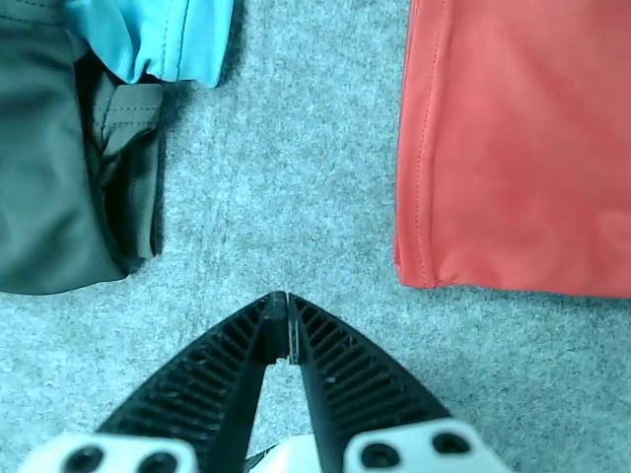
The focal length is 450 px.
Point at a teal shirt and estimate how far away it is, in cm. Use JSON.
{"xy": [158, 34], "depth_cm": 19.0}
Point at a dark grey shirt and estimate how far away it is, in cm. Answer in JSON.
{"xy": [49, 168], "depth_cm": 18.5}
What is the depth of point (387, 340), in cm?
22.3
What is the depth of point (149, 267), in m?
0.228
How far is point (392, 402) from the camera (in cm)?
8.6
